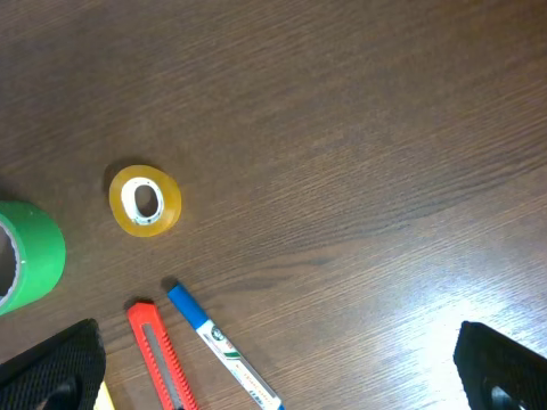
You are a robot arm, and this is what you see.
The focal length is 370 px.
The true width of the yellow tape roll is 5.5cm.
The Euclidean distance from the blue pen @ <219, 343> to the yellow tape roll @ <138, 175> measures 14.9cm.
